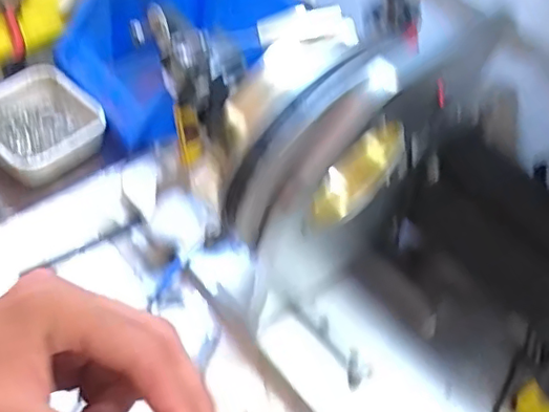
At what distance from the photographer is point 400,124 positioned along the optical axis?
0.30 meters

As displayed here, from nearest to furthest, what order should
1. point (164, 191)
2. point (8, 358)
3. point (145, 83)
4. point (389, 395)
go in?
point (8, 358)
point (389, 395)
point (164, 191)
point (145, 83)

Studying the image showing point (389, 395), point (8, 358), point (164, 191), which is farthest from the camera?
point (164, 191)

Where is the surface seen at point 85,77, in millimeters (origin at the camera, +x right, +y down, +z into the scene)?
(-154, -105, 488)

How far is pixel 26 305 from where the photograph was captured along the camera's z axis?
0.20m

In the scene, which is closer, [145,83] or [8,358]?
[8,358]

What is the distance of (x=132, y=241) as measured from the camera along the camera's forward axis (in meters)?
0.44

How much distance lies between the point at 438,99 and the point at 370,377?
0.17m

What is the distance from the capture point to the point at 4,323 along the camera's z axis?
20.1cm

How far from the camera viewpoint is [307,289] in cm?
40.5

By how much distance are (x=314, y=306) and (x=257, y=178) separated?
15.9 centimetres

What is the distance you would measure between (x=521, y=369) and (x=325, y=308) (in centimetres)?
12.0

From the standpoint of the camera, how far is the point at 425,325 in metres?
0.41

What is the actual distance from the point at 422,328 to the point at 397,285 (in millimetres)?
31

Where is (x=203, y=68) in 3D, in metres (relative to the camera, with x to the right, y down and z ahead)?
(-0.042, -0.080, 0.356)

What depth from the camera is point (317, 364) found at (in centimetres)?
38.3

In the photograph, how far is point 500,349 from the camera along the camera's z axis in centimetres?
40.5

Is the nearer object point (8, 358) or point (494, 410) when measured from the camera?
point (8, 358)

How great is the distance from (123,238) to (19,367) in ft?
0.80

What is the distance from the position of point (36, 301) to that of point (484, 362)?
0.29 m

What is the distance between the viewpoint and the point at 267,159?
259mm

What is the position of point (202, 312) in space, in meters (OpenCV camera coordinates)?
(-0.049, 0.071, 0.407)
